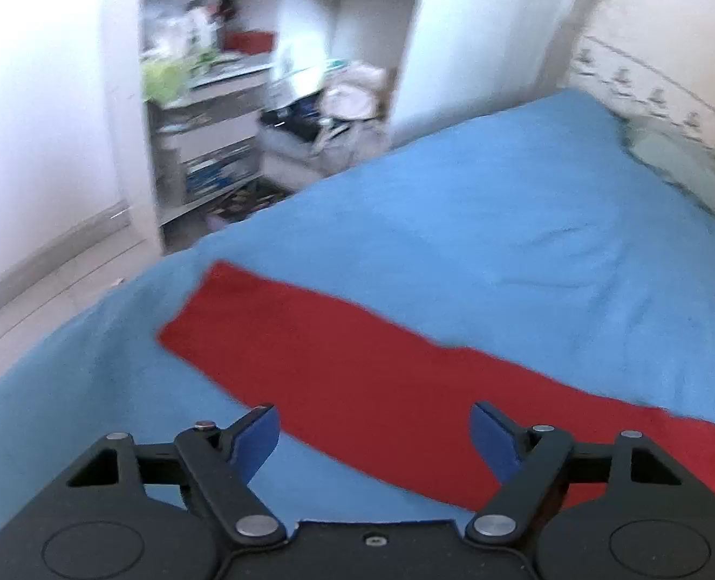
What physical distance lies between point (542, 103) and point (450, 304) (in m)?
0.862

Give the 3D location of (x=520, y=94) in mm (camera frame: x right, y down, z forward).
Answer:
(596, -747, 1296)

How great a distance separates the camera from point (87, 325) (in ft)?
0.927

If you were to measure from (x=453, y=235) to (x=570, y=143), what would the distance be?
1.837 feet

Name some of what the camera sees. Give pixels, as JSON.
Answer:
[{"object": "tiled floor", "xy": [29, 311]}]

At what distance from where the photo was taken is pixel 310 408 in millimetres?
268

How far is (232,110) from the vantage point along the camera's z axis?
0.875 m

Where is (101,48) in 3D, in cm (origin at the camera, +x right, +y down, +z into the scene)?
(-57.3, -54.9, 63.8)

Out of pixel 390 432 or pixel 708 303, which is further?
pixel 708 303

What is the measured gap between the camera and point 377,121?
85.6 centimetres

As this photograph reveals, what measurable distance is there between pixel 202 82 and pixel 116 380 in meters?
0.716

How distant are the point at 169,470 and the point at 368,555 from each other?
5.9cm

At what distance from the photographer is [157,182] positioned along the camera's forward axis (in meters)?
0.884

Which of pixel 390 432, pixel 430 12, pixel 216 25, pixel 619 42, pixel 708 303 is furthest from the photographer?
pixel 619 42

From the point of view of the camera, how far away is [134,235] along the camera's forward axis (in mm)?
962

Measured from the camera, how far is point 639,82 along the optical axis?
1.035 metres

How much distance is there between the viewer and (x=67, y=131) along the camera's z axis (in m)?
0.705

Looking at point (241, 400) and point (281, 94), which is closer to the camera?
point (241, 400)
